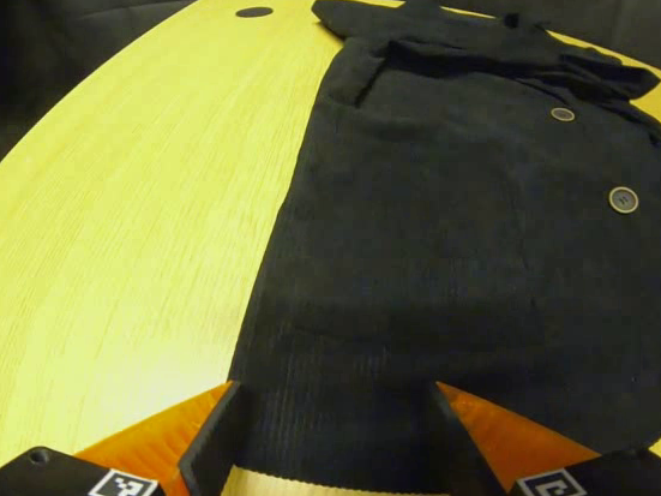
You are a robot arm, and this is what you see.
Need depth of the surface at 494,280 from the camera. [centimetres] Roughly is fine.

I'd estimate 17 centimetres.

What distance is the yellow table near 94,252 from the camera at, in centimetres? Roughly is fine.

Roughly 18 centimetres.

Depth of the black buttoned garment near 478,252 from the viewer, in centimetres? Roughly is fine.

Depth: 18 centimetres.

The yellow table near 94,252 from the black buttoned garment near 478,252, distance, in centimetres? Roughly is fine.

Looks like 21 centimetres.

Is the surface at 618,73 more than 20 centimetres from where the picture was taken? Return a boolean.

true

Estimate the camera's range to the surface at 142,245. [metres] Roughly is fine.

I'd estimate 0.19 metres.

